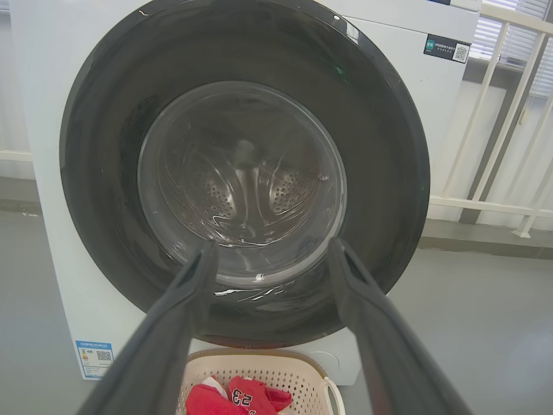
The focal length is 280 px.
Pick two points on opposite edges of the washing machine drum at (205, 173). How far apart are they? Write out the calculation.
Actual size ≈ 48.5 cm
Edges: (61, 173), (428, 173)
Size in pixels = 428 - 61 = 367 px
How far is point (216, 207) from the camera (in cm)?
49.6
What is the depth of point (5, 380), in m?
0.577
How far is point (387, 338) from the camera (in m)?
0.063
